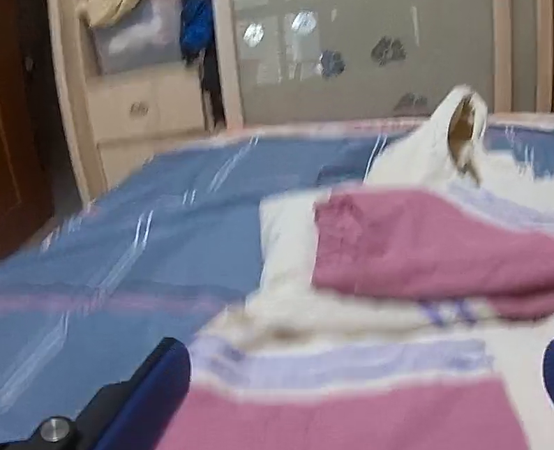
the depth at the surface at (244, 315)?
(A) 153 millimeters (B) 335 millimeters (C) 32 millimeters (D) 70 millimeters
(B) 335 millimeters
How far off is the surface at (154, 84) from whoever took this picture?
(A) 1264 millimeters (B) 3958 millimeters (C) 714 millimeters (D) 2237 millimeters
(A) 1264 millimeters
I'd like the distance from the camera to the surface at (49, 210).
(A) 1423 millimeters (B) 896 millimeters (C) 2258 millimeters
(C) 2258 millimeters
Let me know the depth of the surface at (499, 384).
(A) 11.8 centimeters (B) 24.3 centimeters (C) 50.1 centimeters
(B) 24.3 centimeters
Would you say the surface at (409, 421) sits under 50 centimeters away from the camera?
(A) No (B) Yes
(B) Yes
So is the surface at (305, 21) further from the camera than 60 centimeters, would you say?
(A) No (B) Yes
(B) Yes
